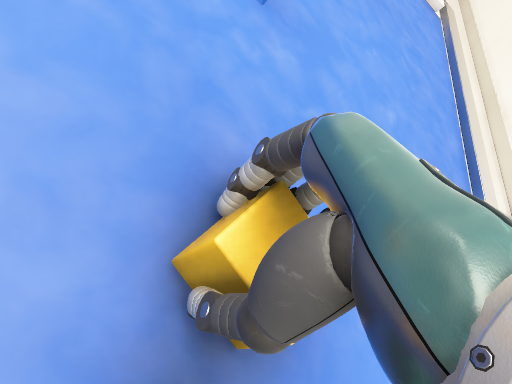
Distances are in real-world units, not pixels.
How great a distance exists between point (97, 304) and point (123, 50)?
5.84 inches

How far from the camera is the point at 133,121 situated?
0.203 metres

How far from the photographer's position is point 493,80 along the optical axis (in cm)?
116.9

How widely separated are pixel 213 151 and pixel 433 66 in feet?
1.739

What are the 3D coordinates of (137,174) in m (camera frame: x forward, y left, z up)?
(0.192, 0.064, 0.009)

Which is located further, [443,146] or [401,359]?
[443,146]

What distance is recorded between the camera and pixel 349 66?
40.2 centimetres

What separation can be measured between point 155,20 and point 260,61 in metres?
0.093

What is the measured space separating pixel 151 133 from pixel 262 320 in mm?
135

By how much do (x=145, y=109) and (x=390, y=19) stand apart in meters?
0.491

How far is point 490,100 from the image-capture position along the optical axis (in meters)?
1.131

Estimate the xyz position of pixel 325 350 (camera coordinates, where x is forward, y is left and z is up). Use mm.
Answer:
(228, -44, -101)

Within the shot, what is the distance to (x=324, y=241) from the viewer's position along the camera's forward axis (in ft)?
0.321

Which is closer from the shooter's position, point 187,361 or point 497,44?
point 187,361

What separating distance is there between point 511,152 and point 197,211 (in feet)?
3.540

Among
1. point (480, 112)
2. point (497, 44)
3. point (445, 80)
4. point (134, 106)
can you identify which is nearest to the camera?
point (134, 106)

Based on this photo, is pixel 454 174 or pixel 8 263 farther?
pixel 454 174

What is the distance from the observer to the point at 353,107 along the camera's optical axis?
37.2 centimetres

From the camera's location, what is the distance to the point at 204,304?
154 mm

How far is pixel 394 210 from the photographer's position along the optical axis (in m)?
0.085

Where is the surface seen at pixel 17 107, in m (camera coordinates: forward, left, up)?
(0.167, 0.111, 0.039)

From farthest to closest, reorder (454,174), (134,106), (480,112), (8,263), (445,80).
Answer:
(480,112) → (445,80) → (454,174) → (134,106) → (8,263)

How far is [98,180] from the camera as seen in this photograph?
0.583ft
